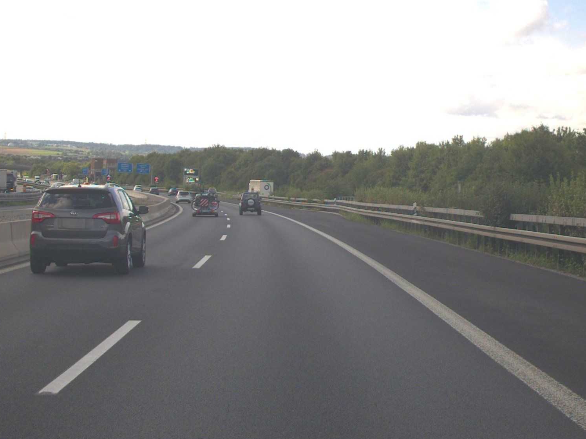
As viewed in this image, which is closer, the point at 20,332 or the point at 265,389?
the point at 265,389

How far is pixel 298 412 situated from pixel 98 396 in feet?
5.49

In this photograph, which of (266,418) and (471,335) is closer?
(266,418)

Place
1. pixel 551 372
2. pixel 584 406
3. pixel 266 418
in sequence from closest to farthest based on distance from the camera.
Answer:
pixel 266 418
pixel 584 406
pixel 551 372

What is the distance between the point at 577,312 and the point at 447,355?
566 cm

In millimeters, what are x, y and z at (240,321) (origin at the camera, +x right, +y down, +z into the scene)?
(-641, 1242, 16389)

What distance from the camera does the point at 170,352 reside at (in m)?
13.2

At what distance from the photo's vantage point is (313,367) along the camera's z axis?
12.1 metres

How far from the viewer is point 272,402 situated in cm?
1008

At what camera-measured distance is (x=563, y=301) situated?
19.7 metres

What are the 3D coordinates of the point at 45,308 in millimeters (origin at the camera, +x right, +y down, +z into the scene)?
(-3308, 1177, 18038)

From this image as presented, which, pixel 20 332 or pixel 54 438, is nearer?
pixel 54 438

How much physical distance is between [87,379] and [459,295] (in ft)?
34.0

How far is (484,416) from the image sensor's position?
9.47m

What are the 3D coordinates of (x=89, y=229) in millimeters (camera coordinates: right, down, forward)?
(-3541, 166, 23417)

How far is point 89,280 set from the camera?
2370cm

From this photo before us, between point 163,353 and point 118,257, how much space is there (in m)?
10.5

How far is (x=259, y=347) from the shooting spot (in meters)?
13.7

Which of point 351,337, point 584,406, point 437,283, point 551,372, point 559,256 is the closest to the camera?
point 584,406

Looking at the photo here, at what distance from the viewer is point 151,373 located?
1165 centimetres

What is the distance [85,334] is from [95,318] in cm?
184

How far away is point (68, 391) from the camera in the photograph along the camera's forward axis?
10512mm

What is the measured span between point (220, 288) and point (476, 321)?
6489 millimetres
